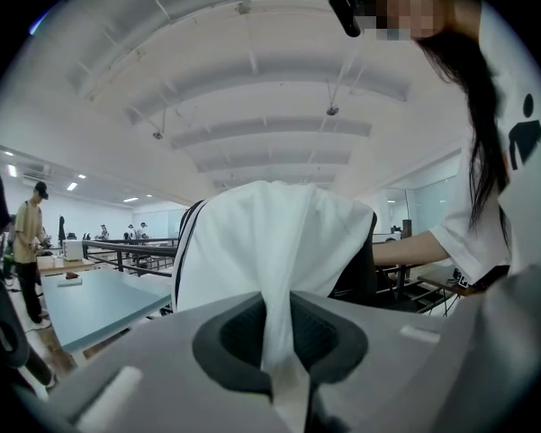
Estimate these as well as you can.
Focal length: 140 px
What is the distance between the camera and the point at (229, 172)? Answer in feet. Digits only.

16.2

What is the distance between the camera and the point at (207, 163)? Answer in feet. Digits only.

14.2

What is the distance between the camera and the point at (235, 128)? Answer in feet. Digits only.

9.8

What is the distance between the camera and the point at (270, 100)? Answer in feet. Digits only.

7.3

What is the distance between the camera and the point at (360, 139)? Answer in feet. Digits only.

10.3

